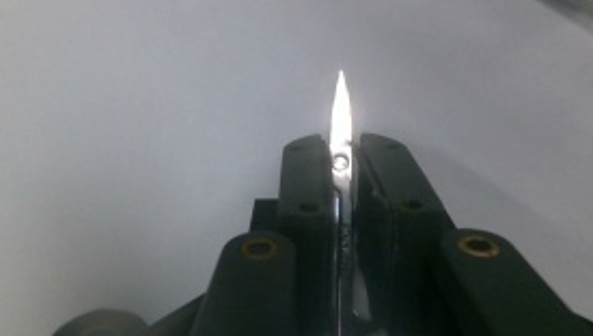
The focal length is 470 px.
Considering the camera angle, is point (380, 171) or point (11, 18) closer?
point (380, 171)

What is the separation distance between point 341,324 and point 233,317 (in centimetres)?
4.0

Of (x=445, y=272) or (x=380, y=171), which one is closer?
(x=445, y=272)

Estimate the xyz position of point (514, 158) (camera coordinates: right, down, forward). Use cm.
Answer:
(5.4, -0.2, 11.5)

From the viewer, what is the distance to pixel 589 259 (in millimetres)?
106

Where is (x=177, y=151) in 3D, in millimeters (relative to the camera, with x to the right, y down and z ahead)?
(-31, -4, 124)

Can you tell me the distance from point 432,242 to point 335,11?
8.1 cm

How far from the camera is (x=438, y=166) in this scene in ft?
0.38

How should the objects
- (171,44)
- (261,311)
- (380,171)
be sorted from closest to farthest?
(261,311)
(380,171)
(171,44)

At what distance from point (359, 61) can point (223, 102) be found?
3.9cm

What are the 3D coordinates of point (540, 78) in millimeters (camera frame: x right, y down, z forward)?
(64, -23, 120)

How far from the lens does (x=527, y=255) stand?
108mm

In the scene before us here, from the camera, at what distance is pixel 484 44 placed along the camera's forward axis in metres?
0.12

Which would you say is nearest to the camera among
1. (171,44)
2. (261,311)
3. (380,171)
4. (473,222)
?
(261,311)

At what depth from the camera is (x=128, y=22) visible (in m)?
0.14

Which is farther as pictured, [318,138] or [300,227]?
[318,138]

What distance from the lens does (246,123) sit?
0.12m

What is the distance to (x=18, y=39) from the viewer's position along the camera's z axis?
5.52 inches

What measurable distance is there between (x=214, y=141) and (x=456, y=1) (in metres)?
0.08

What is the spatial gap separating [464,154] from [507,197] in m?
0.01

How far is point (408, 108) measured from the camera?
0.398 feet

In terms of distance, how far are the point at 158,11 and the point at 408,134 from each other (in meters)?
0.08

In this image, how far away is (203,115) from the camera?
0.416 ft
